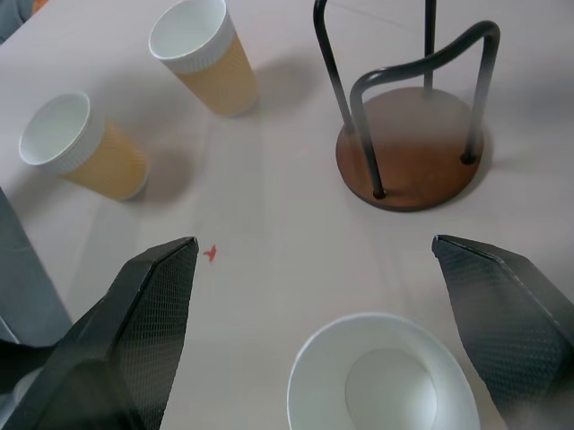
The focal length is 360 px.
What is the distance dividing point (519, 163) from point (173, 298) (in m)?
0.251

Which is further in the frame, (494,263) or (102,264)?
(102,264)

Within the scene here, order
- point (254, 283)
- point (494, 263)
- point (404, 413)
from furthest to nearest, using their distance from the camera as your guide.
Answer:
point (254, 283), point (404, 413), point (494, 263)

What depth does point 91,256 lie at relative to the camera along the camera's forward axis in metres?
0.336

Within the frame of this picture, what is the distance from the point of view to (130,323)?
6.1cm

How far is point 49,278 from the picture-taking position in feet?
1.125

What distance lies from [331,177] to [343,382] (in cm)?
14.9

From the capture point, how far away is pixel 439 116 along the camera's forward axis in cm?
26.9

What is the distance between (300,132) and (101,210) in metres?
0.214

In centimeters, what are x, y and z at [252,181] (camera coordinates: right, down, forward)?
(-2.6, -2.9, 30.7)

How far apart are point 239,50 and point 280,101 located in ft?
0.189

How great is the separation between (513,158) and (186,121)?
0.955 feet

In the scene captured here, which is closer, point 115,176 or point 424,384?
point 424,384

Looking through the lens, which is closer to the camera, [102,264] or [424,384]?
[424,384]

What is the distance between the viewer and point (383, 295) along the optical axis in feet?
0.774

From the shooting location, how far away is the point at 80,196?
37.3 centimetres

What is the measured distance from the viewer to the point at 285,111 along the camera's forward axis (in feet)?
1.067

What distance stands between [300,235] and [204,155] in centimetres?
13.0

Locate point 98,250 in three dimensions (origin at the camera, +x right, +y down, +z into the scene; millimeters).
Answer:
(-177, 34, 336)

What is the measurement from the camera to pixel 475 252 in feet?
0.268

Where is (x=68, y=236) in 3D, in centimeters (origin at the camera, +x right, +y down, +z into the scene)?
(-21.7, 2.2, 35.6)

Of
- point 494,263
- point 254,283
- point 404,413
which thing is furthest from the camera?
point 254,283

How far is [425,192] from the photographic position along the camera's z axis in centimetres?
24.8
